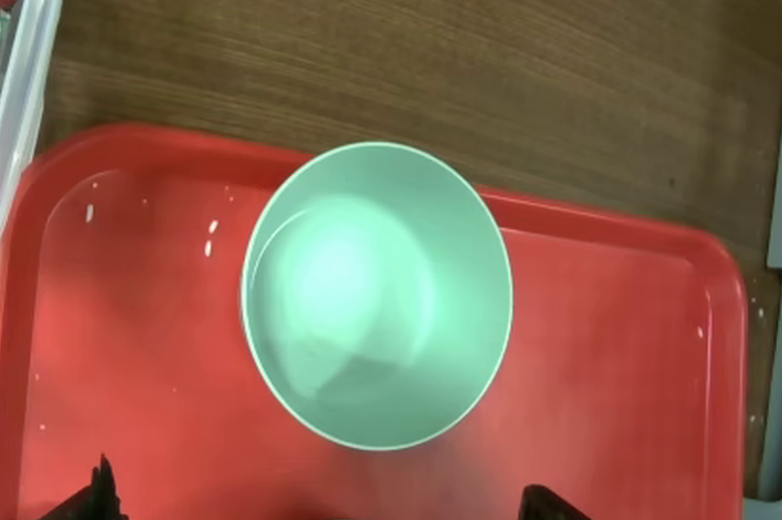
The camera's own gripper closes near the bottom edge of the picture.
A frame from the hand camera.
- How far does the hand need to go straight ahead to be even with the red tray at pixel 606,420, in cm?
= 21.1
- Which side of the fingers is the red tray on, and how far over, in cm?
= 16.1 to the right
- Advance the TCP 38 centimetres along its approach direction: would it remain short of the green bowl at pixel 378,300?
= No
- Is the robot's tool lined up with the green bowl at pixel 378,300, allowing 3.4 centimetres of error?
= No
